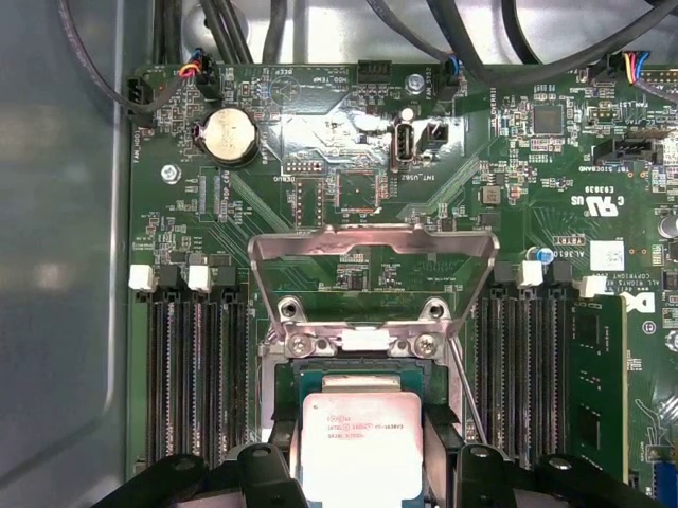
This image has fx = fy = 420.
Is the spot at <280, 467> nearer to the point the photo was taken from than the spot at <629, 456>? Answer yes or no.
yes
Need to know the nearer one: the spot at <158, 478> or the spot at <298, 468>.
spot at <158, 478>
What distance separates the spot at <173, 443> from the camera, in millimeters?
160
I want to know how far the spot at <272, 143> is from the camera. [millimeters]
165
